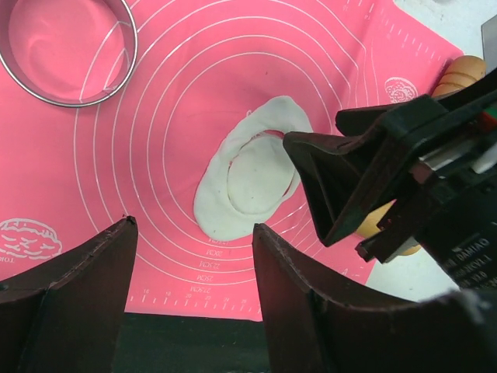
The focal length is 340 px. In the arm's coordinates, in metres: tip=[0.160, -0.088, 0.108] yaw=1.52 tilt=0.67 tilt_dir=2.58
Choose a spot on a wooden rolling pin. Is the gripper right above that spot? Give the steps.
Wooden rolling pin: pixel (466, 70)
Spot straight below the gripper: (145, 172)
Gap right in the image ≈ 0.283 m
Gap up in the image ≈ 0.074 m
Image right, in the arm's axes = (cos(yaw), sin(yaw)) = (cos(1.52), sin(1.52)) = (0.051, 0.999)
Image up, in the arm's axes = (-sin(yaw), cos(yaw)) = (-0.999, 0.051)
Move = gap right * image right + gap up * image up = 0.283 * (0.051, 0.999) + 0.074 * (-0.999, 0.051) = (-0.059, 0.286) m
New position = tip + move = (0.160, -0.088) + (-0.059, 0.286) = (0.101, 0.198) m
Distance to move = sqrt((-0.059)^2 + 0.286^2) = 0.292 m
Lined up (within 0.02 m)? 0.292 >= 0.02, so no
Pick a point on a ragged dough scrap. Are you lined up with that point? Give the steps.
Ragged dough scrap: pixel (251, 179)
Spot straight below the gripper: (145, 172)
Gap right in the image ≈ 0.084 m
Gap up in the image ≈ -0.012 m
Image right, in the arm's axes = (cos(yaw), sin(yaw)) = (cos(1.52), sin(1.52)) = (0.051, 0.999)
Image up, in the arm's axes = (-sin(yaw), cos(yaw)) = (-0.999, 0.051)
Move = gap right * image right + gap up * image up = 0.084 * (0.051, 0.999) + (-0.012) * (-0.999, 0.051) = (0.016, 0.083) m
New position = tip + move = (0.160, -0.088) + (0.016, 0.083) = (0.176, -0.005) m
Distance to move = sqrt(0.016^2 + 0.083^2) = 0.085 m
Lined up (within 0.02 m)? 0.085 >= 0.02, so no
